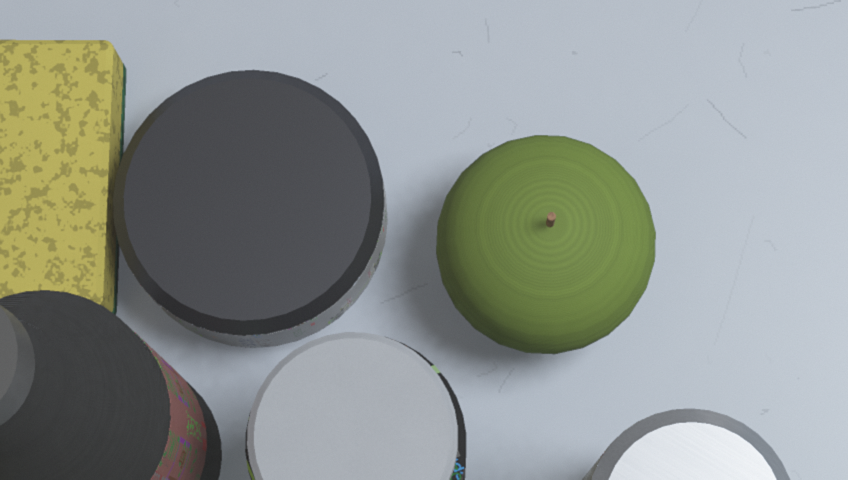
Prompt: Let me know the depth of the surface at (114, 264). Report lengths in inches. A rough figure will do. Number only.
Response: 25

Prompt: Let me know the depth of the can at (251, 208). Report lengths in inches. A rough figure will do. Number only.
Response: 24

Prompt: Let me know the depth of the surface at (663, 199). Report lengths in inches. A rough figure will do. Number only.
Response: 25

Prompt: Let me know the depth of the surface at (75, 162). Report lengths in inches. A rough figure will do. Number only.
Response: 24

